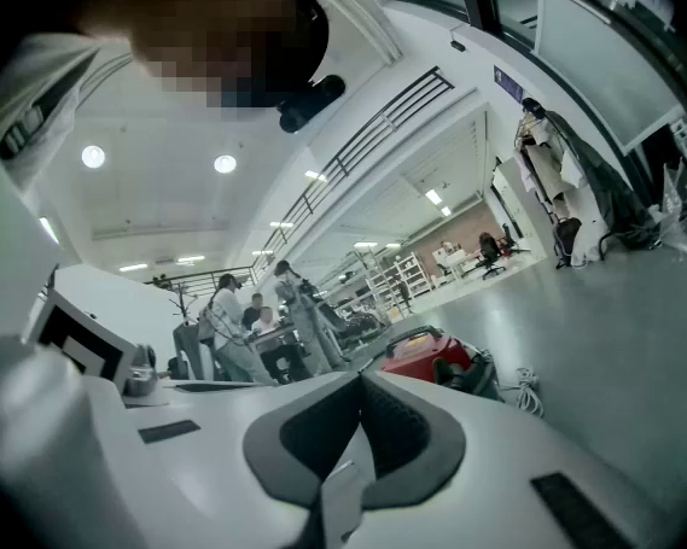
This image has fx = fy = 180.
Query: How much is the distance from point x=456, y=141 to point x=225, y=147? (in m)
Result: 4.27
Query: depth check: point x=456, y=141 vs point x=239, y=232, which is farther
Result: point x=239, y=232
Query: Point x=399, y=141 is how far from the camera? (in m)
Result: 2.36
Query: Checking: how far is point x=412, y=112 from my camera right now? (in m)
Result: 2.23
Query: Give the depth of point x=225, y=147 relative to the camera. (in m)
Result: 2.85
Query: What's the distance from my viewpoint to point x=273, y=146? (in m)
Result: 3.26
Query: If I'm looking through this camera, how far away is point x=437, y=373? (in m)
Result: 0.26
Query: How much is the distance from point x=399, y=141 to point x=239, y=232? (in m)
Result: 4.46
